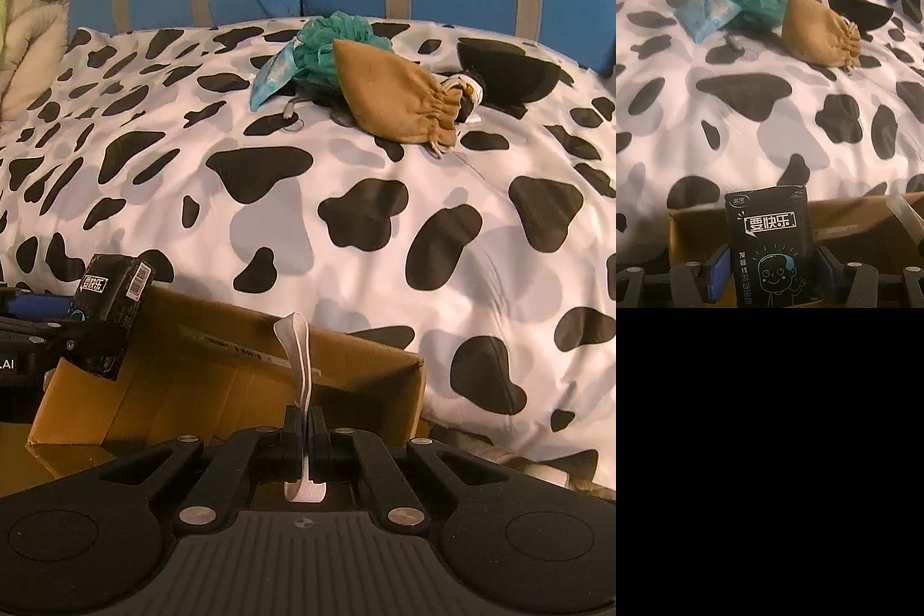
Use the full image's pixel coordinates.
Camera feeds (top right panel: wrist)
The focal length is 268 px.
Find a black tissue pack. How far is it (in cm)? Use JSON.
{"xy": [771, 249], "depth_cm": 14.0}
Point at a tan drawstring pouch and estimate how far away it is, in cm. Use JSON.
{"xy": [818, 32], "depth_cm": 31.6}
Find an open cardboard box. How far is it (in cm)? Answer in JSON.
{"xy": [867, 234], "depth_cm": 31.2}
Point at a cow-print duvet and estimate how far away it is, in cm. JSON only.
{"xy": [740, 123], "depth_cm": 26.5}
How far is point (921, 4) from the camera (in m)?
0.502
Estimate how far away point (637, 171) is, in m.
0.219
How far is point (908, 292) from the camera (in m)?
0.075
